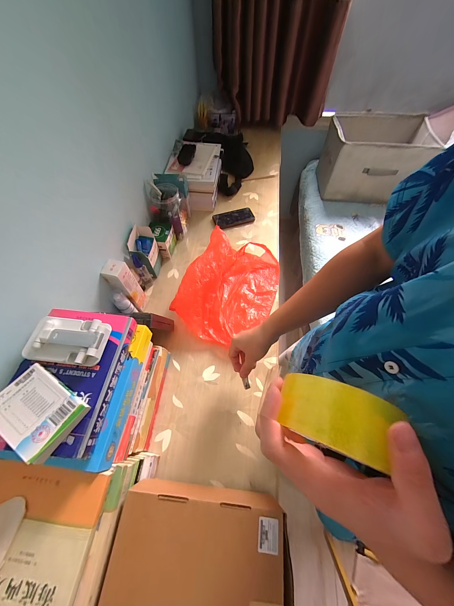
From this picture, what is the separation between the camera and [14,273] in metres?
0.899

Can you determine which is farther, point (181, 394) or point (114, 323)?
point (181, 394)

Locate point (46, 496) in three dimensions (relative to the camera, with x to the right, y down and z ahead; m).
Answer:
(-0.230, 0.245, 0.282)

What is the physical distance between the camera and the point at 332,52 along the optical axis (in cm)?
84.8

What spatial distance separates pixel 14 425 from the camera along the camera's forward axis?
0.262 m

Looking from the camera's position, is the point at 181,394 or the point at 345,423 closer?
the point at 345,423

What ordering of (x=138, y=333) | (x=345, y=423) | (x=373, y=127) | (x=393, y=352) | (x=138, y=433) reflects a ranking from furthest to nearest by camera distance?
(x=373, y=127), (x=138, y=433), (x=138, y=333), (x=393, y=352), (x=345, y=423)

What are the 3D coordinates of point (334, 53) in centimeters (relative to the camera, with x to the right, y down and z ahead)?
(41.2, -95.9, 85.0)

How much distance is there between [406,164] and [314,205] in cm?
40.5

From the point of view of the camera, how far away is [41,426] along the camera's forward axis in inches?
10.37

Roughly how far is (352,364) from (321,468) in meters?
0.105

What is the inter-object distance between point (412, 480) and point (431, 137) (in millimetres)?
1455

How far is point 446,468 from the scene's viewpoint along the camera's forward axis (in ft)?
0.507

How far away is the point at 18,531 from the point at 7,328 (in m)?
0.946

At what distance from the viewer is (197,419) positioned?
517 mm

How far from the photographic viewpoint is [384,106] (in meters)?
1.143

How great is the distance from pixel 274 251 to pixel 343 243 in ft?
1.549

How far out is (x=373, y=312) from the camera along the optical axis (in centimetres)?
20.8

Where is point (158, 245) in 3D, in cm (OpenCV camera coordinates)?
(-21.8, -18.4, 70.5)

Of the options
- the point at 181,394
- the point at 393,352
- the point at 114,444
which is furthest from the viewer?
the point at 181,394

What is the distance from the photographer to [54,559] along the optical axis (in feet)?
0.843

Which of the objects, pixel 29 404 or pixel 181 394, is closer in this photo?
pixel 29 404

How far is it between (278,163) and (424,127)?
675 millimetres
